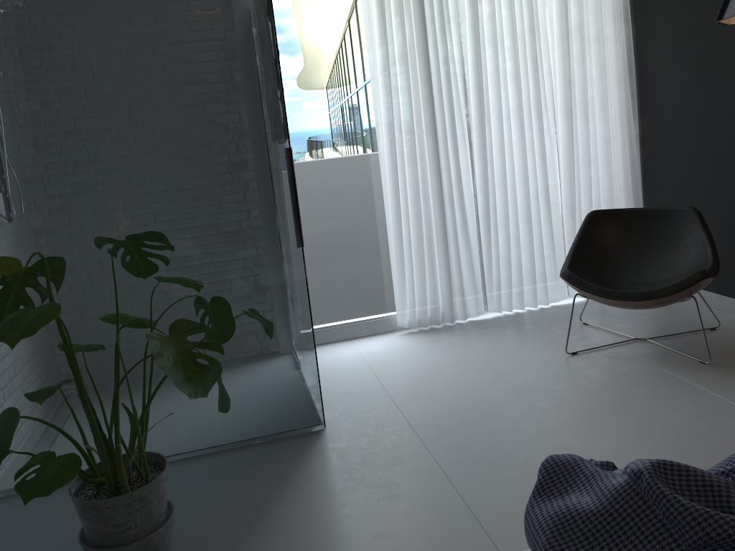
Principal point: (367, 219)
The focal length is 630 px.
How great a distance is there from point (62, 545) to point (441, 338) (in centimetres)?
233

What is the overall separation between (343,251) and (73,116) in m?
1.98

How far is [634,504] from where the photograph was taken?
1.06 meters

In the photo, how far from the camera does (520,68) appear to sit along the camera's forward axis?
407cm

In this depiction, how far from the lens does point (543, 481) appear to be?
48.0 inches

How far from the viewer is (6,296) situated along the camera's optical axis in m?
2.00

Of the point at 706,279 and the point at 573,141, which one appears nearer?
the point at 706,279

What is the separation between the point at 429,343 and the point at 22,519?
7.40 feet

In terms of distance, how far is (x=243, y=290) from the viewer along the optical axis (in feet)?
8.93

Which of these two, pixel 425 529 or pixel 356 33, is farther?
pixel 356 33

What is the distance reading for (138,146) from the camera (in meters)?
2.57

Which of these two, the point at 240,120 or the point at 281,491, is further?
the point at 240,120

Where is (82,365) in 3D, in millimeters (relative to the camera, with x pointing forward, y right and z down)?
(2604, -1172, 602)

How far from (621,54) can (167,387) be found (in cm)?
346

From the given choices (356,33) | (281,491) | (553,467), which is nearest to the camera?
(553,467)

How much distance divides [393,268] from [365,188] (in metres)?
0.55

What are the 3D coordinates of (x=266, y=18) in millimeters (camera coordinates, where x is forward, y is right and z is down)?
(2633, -419, -834)

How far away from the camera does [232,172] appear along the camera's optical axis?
2.66 meters

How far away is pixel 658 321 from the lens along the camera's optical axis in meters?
3.77

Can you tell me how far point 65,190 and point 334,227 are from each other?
1837 mm

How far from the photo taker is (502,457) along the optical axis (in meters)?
2.44

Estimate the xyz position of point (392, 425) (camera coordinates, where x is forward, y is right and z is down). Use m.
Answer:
(2.82, 0.11, 0.92)

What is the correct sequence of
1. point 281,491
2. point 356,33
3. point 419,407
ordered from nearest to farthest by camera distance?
point 281,491, point 419,407, point 356,33
